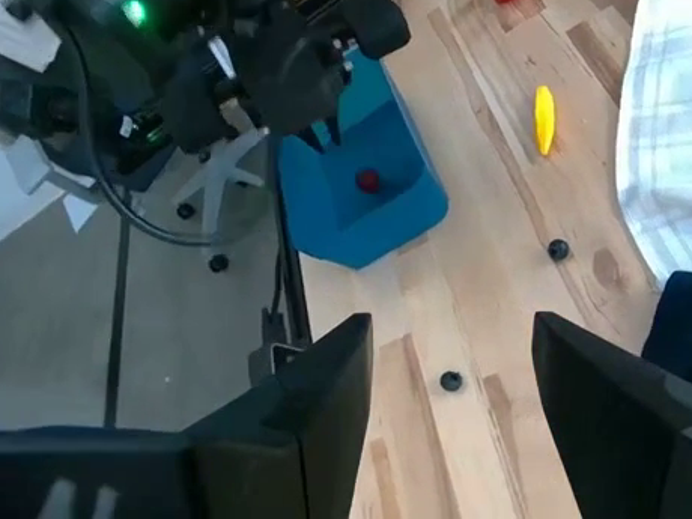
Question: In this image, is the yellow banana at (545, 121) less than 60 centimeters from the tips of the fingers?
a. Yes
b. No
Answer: a.

